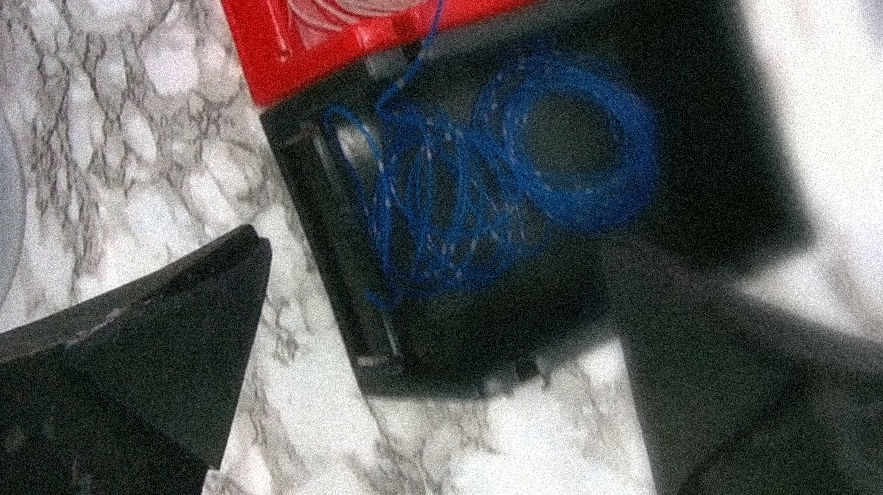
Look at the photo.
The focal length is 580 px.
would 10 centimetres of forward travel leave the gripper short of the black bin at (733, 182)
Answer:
no
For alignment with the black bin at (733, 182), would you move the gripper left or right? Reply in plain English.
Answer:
Right, no doubt.
